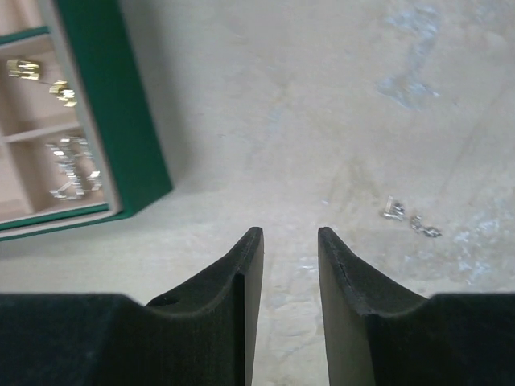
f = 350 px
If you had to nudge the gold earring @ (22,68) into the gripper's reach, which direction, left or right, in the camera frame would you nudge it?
right

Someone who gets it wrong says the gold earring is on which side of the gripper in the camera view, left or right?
right

